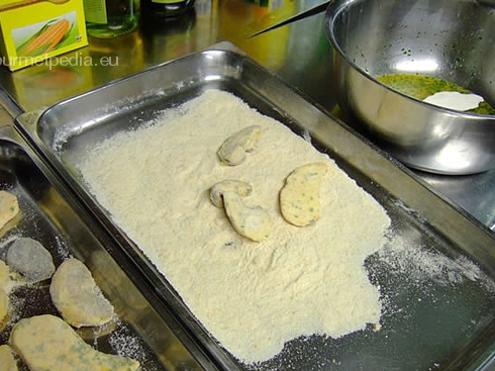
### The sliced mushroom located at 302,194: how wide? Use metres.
approximately 0.04 metres

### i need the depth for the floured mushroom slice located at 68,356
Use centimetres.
approximately 75 centimetres

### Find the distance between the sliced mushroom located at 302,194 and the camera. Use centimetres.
approximately 89 centimetres

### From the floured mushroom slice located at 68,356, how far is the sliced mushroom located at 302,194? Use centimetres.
approximately 31 centimetres

